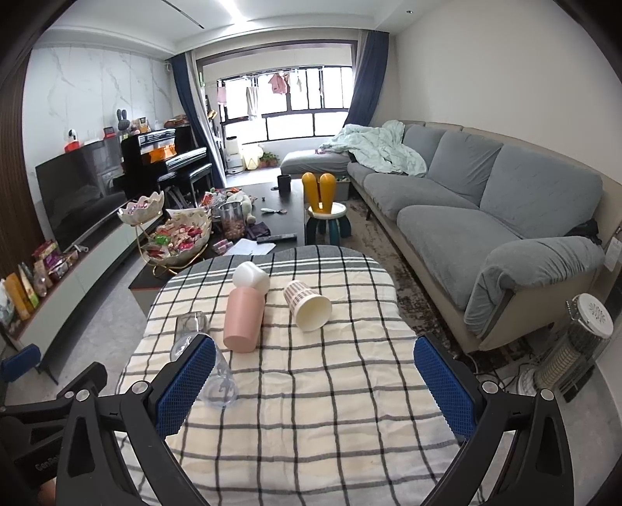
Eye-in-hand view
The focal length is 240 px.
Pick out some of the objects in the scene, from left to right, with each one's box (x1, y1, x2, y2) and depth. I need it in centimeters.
1. candy bowl: [117, 192, 164, 226]; 62.6 cm
2. candy bowl: [143, 208, 211, 267]; 76.7 cm
3. glass jar: [220, 202, 246, 241]; 91.2 cm
4. pink tumbler: [224, 287, 265, 353]; 39.9 cm
5. paper cup: [232, 261, 270, 296]; 49.1 cm
6. black mug: [277, 174, 291, 193]; 147.3 cm
7. gray sofa: [280, 150, 350, 179]; 241.5 cm
8. paper cup: [283, 280, 332, 332]; 41.6 cm
9. yellow bunny-ear stool: [302, 172, 351, 246]; 151.7 cm
10. light green blanket: [320, 120, 427, 176]; 198.1 cm

